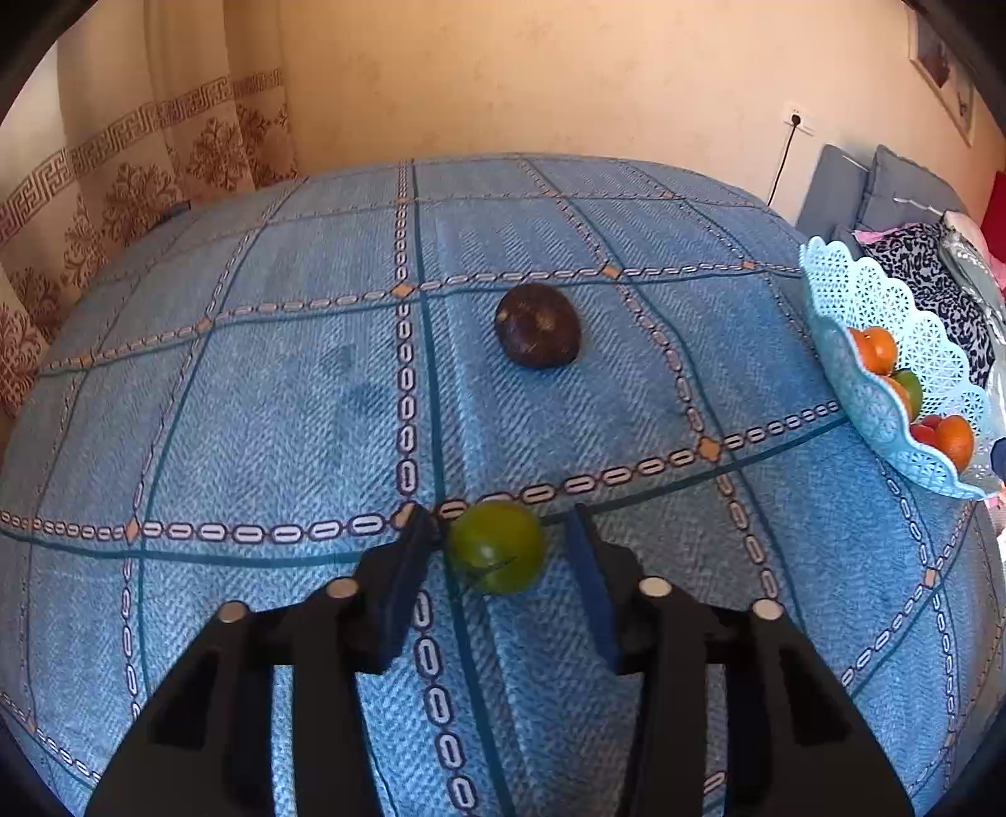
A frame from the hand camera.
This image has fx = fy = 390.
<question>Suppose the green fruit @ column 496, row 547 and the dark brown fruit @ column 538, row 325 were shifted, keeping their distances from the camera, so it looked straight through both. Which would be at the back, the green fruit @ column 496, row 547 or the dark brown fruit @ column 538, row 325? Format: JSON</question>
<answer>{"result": "the dark brown fruit"}</answer>
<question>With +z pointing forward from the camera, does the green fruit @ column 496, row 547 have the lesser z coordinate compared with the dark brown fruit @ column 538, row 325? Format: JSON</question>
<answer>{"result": "yes"}</answer>
